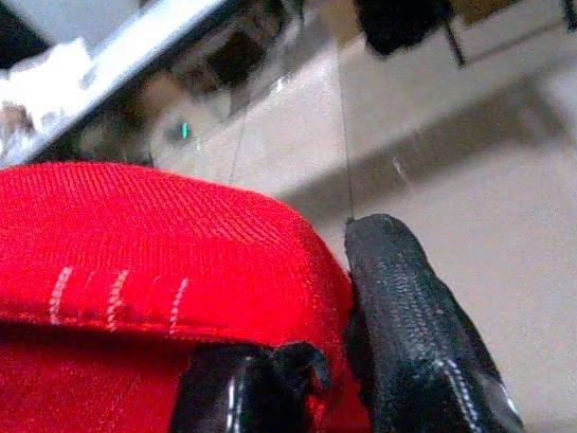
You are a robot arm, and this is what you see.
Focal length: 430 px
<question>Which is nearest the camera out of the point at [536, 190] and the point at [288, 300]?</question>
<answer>the point at [288, 300]</answer>
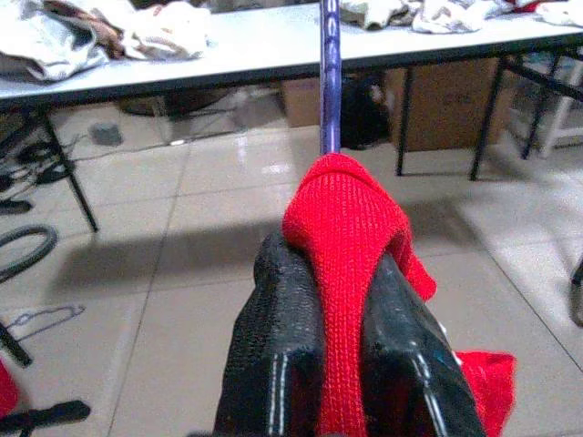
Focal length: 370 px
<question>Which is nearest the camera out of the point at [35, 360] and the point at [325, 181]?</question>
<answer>the point at [325, 181]</answer>
